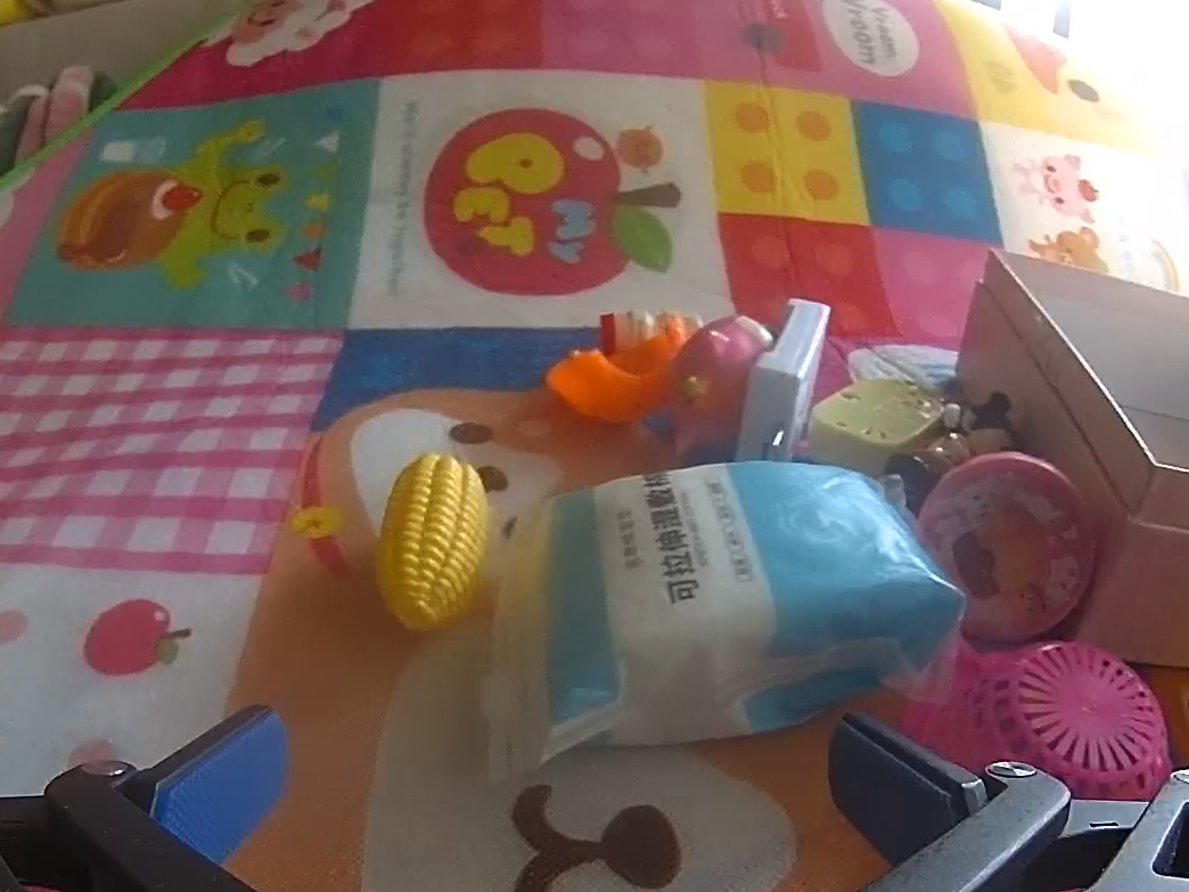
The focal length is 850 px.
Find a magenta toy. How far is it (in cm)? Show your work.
Location: (712, 367)
Edge pixels: (672, 375), (743, 400)
Size in pixels = √((743 - 672)² + (400 - 375)²) = 75 px
Physical size ≈ 2.7 cm
Distance from the camera = focal length · physical size / size in pixels = 850 · 2.7 / 75 = 30.6 cm
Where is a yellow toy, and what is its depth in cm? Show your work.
Location: (434, 526)
Edge pixels: (381, 532), (483, 552)
Size in pixels = √((483 - 381)² + (552 - 532)²) = 104 px
Physical size ≈ 3.0 cm
Distance from the camera = focal length · physical size / size in pixels = 850 · 3.0 / 104 = 24.5 cm
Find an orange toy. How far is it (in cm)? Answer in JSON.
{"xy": [617, 383], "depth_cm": 31.5}
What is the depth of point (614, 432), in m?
0.333
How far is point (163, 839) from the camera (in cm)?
7.7
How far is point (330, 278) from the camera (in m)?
0.434
